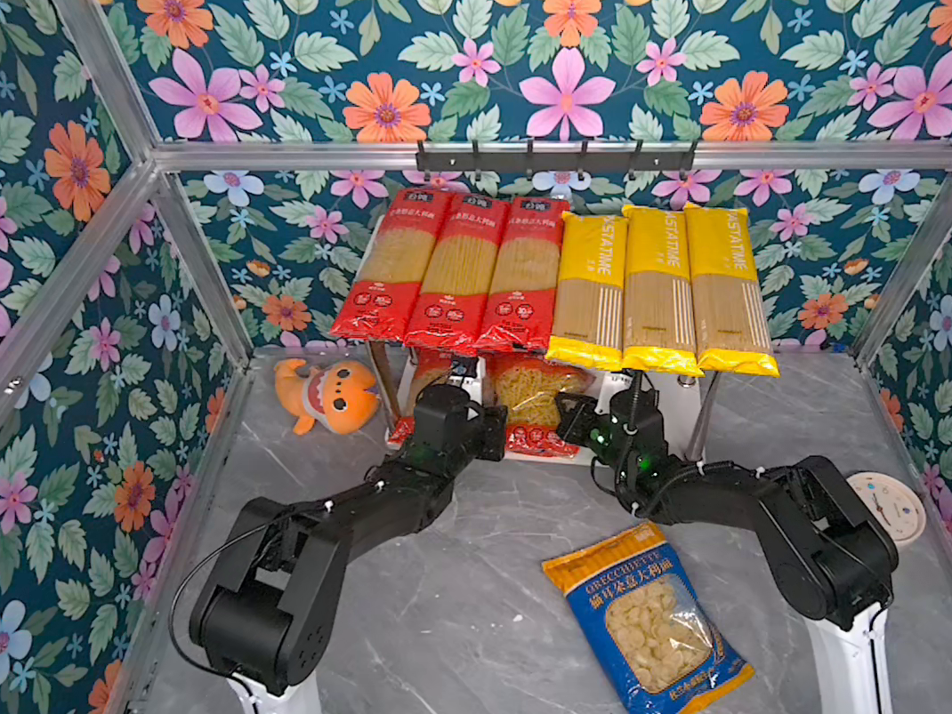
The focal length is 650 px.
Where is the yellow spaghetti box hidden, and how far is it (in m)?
(732, 337), 0.724 m
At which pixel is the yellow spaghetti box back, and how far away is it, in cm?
(587, 329), 74.1 cm
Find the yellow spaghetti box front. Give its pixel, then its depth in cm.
(658, 301), 76.6 cm
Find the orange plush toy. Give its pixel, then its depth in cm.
(342, 396), 105.1 cm
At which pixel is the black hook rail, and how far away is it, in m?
(529, 159), 0.934 m
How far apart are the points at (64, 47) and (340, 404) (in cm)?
57.3
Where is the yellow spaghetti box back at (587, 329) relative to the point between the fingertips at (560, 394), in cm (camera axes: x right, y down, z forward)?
1.4, -6.7, -26.4
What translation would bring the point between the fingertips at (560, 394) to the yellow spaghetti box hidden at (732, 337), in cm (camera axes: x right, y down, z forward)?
17.4, -5.6, -28.2
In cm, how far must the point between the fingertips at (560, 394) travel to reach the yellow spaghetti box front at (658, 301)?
27.9
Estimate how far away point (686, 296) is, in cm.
77.8
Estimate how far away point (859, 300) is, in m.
1.18
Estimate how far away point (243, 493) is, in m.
1.05
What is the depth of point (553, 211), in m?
0.89
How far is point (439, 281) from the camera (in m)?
0.79
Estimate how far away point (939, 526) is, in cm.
104.9
